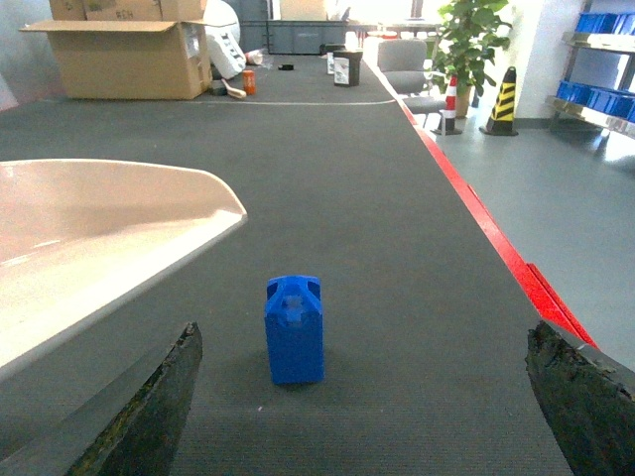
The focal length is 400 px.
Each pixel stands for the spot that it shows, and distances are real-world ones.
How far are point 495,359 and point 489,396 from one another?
0.045 metres

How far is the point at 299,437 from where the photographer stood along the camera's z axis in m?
0.304

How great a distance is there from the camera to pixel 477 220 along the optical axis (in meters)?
0.631

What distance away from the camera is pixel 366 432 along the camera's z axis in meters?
0.306

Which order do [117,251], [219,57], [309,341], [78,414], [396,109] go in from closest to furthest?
[78,414] < [117,251] < [309,341] < [396,109] < [219,57]

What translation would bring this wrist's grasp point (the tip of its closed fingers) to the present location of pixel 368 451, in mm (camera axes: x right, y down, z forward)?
(23, 131, 192)

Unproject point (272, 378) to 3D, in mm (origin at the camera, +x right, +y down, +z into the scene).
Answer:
(-46, 115, 341)

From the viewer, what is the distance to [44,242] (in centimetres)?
28.6

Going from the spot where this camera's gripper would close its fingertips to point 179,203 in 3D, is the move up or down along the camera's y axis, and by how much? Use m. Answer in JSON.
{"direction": "up", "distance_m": 0.052}

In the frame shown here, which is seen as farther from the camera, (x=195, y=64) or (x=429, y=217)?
(x=195, y=64)

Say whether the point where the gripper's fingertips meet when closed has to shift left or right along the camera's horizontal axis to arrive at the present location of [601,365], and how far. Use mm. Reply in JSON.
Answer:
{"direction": "right", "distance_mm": 47}

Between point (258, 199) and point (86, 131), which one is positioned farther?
point (86, 131)

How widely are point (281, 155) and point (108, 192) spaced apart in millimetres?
645

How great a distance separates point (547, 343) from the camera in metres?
0.091

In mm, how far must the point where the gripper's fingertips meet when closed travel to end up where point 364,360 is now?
281

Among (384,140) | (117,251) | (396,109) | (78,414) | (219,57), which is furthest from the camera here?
(219,57)

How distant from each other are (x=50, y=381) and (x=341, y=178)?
0.574 metres

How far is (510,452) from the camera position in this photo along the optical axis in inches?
11.47

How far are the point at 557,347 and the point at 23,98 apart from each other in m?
1.746

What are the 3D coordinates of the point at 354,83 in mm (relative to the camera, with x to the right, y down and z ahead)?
(124, -678, 1661)

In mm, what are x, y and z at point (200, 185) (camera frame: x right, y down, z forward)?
(-85, -41, 272)

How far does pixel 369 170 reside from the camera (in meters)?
0.829

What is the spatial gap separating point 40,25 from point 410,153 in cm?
126.7

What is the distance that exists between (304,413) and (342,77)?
1555 millimetres

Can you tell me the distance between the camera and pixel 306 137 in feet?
3.336

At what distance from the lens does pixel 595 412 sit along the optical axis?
0.075 m

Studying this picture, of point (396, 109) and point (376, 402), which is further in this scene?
point (396, 109)
